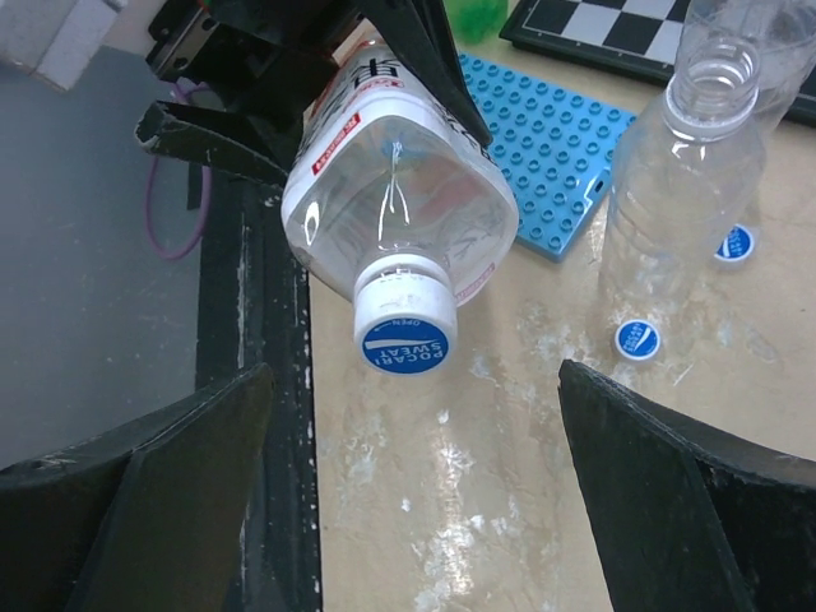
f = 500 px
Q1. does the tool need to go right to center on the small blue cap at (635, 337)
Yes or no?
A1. yes

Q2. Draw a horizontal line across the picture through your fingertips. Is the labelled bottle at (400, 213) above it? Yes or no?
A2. yes

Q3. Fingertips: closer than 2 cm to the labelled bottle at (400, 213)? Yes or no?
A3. no

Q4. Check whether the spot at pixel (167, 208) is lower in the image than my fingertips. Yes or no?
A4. no

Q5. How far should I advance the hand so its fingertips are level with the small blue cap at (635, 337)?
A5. around 0.124 m

